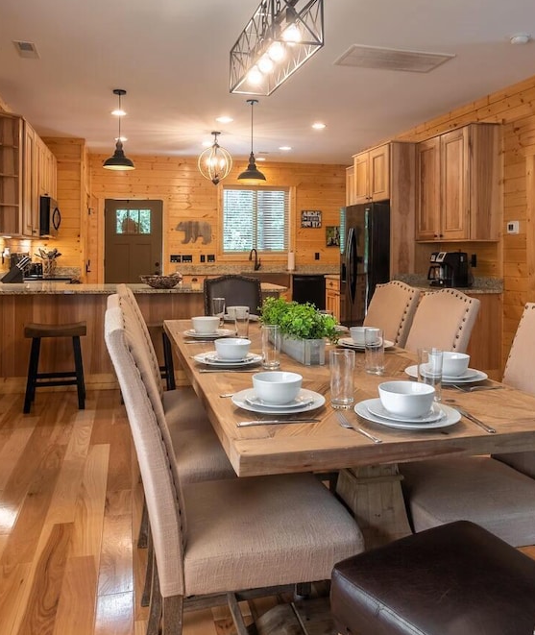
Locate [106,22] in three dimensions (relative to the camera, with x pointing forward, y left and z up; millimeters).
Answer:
(3540, 1030, 1879)

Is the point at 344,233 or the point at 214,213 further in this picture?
the point at 214,213

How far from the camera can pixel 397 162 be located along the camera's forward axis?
18.9 feet

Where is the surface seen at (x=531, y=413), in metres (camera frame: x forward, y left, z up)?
(1.40, -0.66, -0.24)

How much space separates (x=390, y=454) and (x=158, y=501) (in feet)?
1.71

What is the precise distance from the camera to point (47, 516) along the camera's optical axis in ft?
7.86

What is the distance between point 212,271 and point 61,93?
11.9 ft

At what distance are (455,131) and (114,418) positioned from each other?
157 inches

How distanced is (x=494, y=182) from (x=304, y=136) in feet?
8.05

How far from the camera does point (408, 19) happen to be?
3517mm

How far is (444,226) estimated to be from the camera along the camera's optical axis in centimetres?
542

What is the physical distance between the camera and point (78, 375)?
410cm

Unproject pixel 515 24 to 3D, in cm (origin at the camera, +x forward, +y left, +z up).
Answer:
(359, -158, 187)

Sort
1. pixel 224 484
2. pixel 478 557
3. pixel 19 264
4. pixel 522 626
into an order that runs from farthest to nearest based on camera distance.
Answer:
pixel 19 264
pixel 224 484
pixel 478 557
pixel 522 626

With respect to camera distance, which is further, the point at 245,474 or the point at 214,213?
the point at 214,213

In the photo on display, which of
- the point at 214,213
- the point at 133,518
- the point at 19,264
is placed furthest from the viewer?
the point at 214,213

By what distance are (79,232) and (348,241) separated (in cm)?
332

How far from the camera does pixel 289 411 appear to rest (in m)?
1.37

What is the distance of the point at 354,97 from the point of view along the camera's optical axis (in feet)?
16.9

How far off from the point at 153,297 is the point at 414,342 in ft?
9.03

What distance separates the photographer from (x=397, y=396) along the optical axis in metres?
1.29

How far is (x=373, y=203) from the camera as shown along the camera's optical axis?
19.5ft

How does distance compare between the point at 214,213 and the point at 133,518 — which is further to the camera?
the point at 214,213
